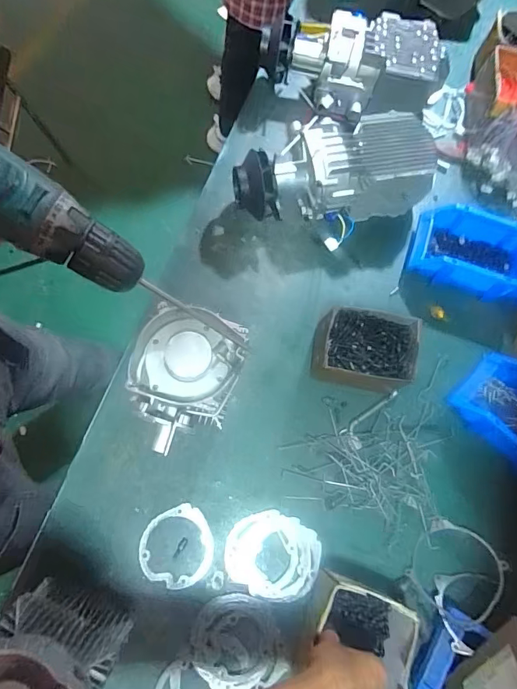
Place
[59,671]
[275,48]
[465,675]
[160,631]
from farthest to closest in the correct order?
[275,48] → [160,631] → [465,675] → [59,671]

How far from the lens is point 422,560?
2.027 ft

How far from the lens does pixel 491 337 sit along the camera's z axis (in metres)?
0.71

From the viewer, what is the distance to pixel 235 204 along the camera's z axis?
76.4 cm

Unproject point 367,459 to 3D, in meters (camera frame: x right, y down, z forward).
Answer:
(0.164, 0.172, 0.650)

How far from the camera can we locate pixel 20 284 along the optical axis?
1.48 metres

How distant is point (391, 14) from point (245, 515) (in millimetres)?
878

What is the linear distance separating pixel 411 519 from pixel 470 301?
0.37 m

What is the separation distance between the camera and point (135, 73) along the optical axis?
6.066 ft

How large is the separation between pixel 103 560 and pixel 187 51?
6.300ft

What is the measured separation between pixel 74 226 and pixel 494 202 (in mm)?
797

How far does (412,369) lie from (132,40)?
198.9 centimetres

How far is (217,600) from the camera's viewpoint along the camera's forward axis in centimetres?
59.2

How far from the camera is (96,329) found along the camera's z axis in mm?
1552

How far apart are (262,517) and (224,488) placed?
6.8 centimetres

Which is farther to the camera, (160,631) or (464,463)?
(464,463)

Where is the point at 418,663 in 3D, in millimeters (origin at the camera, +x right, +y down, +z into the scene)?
(207, 412, 561)

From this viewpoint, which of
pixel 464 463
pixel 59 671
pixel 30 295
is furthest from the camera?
pixel 30 295

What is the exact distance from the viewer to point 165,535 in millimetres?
610

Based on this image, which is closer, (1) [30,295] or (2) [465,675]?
(2) [465,675]

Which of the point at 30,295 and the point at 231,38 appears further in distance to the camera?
the point at 30,295

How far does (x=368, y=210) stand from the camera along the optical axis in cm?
74.4

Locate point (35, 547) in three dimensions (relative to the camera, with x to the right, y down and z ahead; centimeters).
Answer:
(-30.5, 27.8, 59.2)
